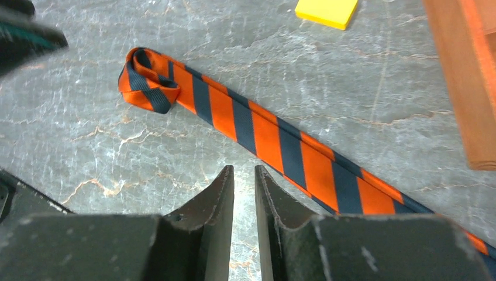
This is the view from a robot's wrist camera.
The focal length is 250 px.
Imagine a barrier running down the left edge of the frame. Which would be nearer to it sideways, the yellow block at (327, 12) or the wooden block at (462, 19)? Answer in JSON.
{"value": "the yellow block"}

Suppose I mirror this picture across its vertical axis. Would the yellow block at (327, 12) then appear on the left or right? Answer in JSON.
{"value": "left"}

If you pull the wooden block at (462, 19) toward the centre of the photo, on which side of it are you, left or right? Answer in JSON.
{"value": "left"}

